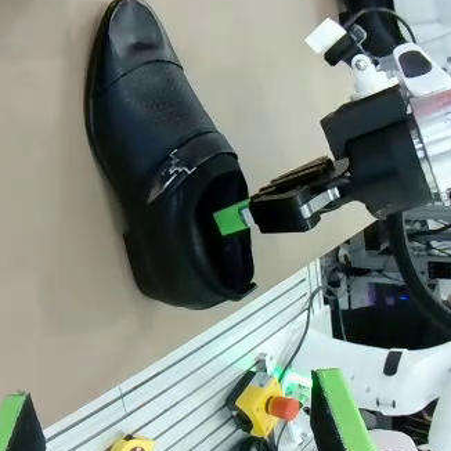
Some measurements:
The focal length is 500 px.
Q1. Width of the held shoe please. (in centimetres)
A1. 10.3cm.

